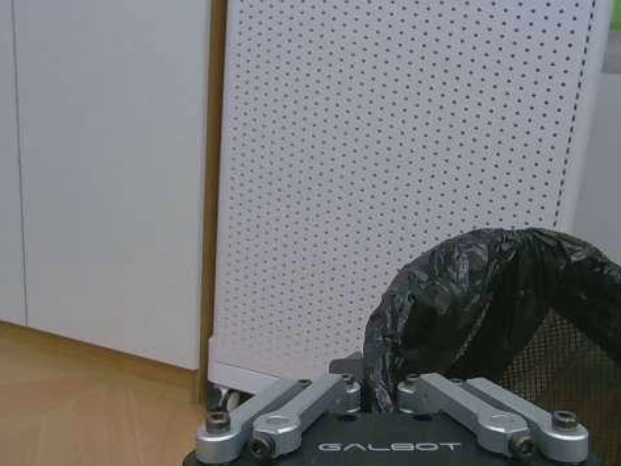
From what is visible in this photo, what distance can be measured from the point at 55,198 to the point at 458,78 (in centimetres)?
74.2

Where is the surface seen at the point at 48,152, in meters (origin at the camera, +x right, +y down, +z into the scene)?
(-0.474, -0.146, 0.978)

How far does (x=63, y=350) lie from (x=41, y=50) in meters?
0.59

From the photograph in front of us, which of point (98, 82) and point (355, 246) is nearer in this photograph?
point (355, 246)

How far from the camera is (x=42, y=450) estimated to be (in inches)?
31.53

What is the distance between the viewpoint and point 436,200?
28.66 inches

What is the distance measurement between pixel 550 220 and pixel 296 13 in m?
0.47

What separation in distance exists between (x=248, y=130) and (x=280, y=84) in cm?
8.9

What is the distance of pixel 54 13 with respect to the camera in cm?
92.5

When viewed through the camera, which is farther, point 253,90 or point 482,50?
point 253,90

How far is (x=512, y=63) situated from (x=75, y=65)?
0.72m

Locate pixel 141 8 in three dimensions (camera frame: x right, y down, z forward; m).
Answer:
(-0.269, -0.358, 0.859)

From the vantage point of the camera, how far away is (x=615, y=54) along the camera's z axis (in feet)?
3.33

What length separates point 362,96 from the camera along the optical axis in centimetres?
75.0

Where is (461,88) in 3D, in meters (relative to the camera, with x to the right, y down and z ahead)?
(0.203, -0.194, 0.695)

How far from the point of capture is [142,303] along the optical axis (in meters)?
0.95

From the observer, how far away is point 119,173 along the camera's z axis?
0.93 metres

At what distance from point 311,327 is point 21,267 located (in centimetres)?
60.9

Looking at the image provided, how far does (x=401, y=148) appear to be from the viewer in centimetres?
73.8

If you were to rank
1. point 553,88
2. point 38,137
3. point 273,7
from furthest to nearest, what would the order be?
point 38,137 → point 273,7 → point 553,88

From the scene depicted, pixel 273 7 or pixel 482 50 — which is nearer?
pixel 482 50

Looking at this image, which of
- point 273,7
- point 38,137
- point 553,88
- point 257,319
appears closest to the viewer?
point 553,88

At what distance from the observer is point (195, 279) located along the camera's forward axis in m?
0.90
